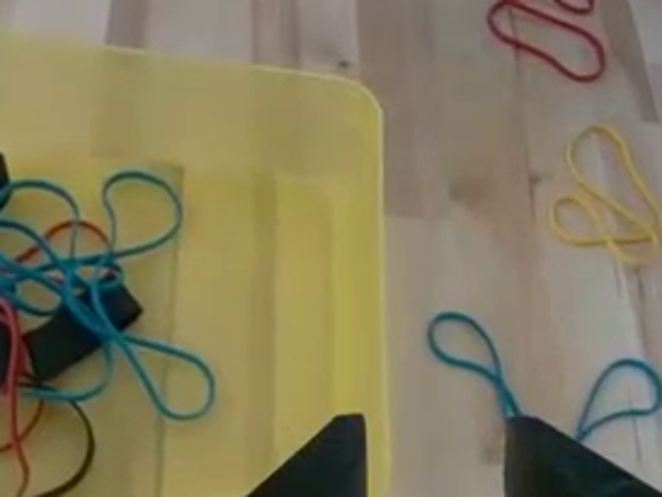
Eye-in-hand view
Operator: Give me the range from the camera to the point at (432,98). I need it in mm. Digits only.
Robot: 430
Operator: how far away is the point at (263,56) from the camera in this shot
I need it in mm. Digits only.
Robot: 422
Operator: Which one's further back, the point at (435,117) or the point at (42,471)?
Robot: point at (435,117)
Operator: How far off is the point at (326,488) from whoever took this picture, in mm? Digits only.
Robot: 79
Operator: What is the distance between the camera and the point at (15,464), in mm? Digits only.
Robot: 293
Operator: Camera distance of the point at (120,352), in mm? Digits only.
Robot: 324
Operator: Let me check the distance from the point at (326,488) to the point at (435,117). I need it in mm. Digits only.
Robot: 361
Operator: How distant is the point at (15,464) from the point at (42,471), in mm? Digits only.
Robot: 10
